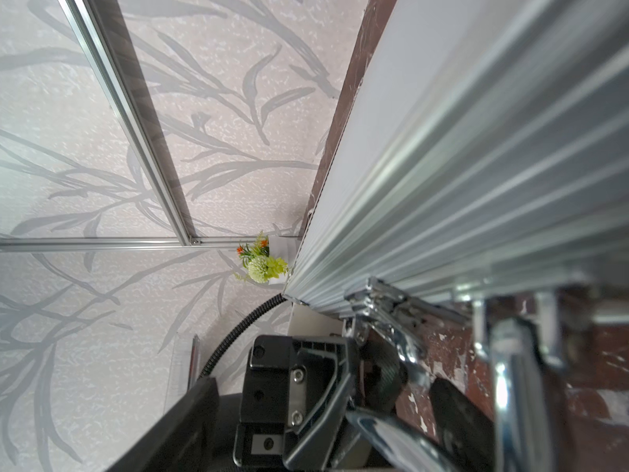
[INFO] d_depth(point (104, 56), point (205, 432)): 31.3 centimetres
[INFO] farther from viewpoint point (31, 109) vs point (54, 351): point (54, 351)
[INFO] depth to point (279, 246): 71.1 centimetres
[INFO] more distant: point (57, 119) or point (145, 301): point (145, 301)
[INFO] straight-line distance point (279, 246) to point (54, 351): 70.0 centimetres
